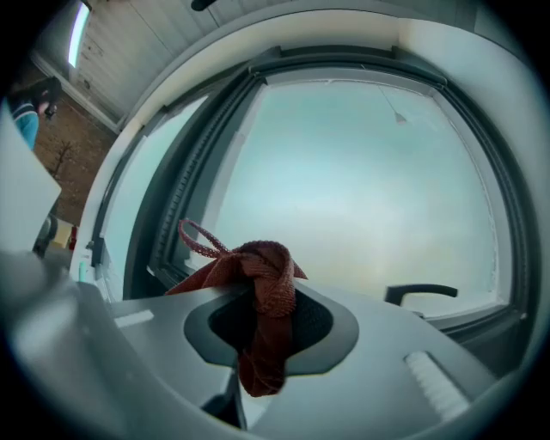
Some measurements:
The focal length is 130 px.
point (314, 195) vs point (196, 184) farther: point (196, 184)
point (341, 104) vs point (186, 166) farther: point (341, 104)
point (286, 232) vs point (252, 174) farther: point (252, 174)
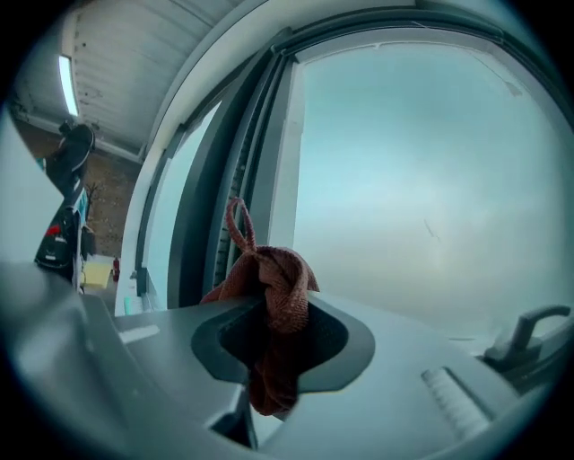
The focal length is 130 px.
point (369, 278) vs point (269, 106) farther: point (269, 106)
point (359, 150) vs point (262, 105) farther: point (262, 105)
point (395, 304) vs point (263, 256) farther: point (395, 304)
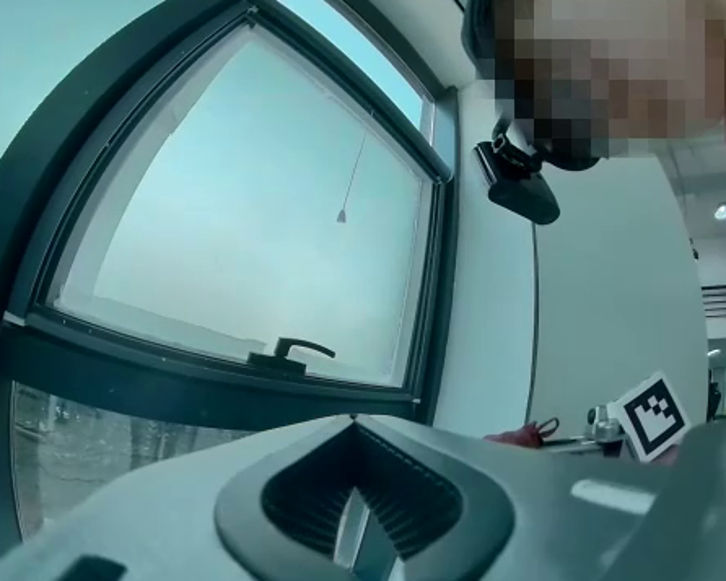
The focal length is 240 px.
point (137, 375) vs point (490, 388) farther: point (490, 388)
point (534, 371) vs point (510, 321) farther: point (510, 321)
point (168, 194) vs point (443, 373) farther: point (443, 373)
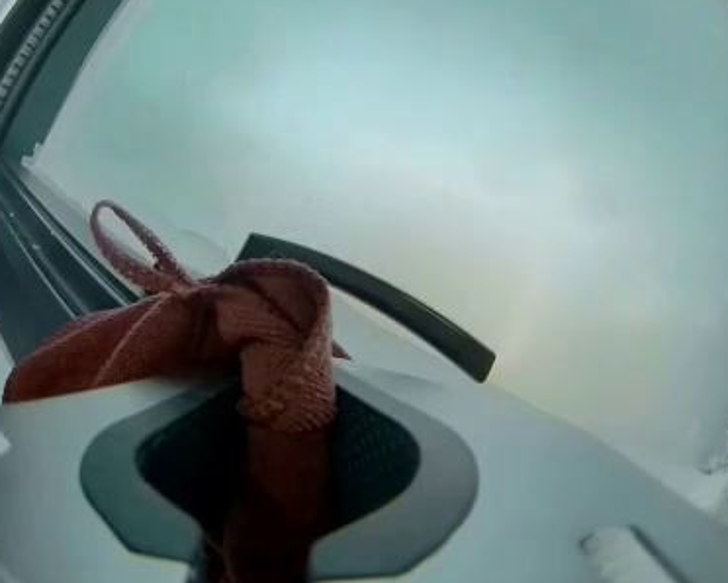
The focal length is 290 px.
point (294, 157) vs point (388, 427) farther: point (294, 157)
